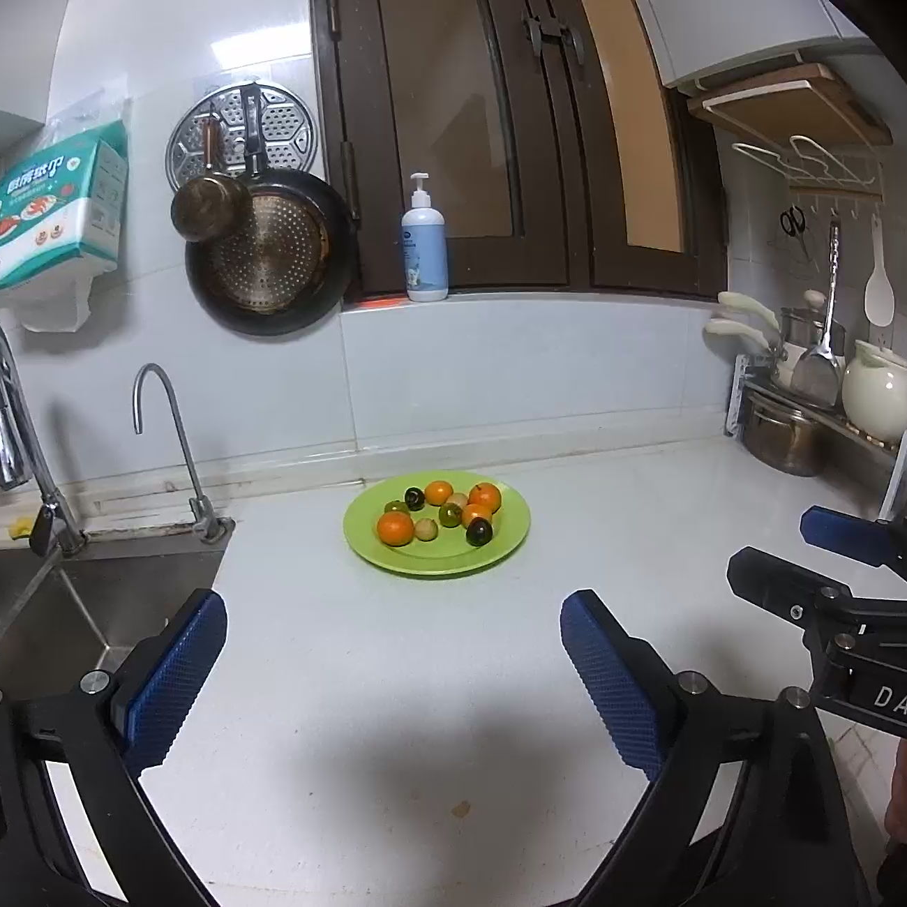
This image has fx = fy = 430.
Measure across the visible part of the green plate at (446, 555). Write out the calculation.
Actual size ≈ 21.6 cm
Edges: (344, 523), (529, 523)
Size in the image = 529 - 344 = 185 px
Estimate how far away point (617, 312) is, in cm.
56.8
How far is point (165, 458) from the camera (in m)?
0.608
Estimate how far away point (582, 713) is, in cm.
26.4
